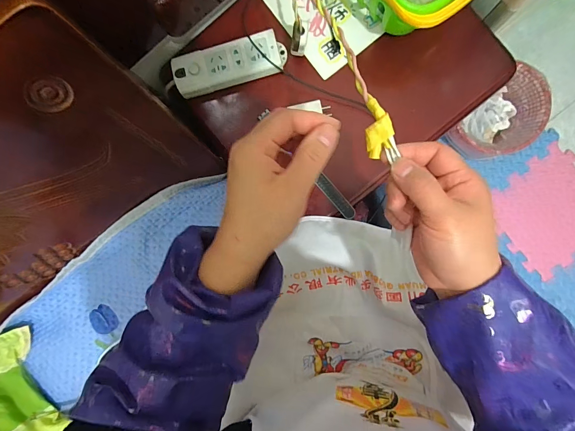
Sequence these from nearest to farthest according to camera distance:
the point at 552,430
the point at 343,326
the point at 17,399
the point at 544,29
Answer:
the point at 552,430, the point at 343,326, the point at 17,399, the point at 544,29

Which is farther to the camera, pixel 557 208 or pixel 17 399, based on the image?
pixel 557 208

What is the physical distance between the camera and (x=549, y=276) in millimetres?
892

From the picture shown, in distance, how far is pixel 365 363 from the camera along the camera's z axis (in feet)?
1.405

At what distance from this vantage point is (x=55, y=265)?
45.7 cm

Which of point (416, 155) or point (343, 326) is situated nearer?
point (416, 155)

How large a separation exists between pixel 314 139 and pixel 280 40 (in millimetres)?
344

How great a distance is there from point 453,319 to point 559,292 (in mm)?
936

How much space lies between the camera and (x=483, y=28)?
47.1cm

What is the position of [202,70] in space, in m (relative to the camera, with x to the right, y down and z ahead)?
(-0.129, -0.220, 0.467)

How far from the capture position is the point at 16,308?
1.568 ft

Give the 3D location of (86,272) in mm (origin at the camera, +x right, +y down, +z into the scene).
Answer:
(-321, 92, 494)

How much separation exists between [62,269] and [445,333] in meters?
0.521

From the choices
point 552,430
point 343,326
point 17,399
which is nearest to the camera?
point 552,430

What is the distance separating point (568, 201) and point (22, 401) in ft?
4.327

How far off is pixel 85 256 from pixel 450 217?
497mm

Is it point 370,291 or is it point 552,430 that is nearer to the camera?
point 552,430

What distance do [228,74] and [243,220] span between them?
1.122ft

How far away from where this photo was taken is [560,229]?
87.4 cm

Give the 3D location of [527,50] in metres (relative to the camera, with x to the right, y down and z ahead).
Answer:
(0.658, -0.453, 0.846)

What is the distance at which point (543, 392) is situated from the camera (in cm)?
21.2

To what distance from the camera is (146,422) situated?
0.756 feet

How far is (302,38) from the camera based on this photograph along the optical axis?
428mm
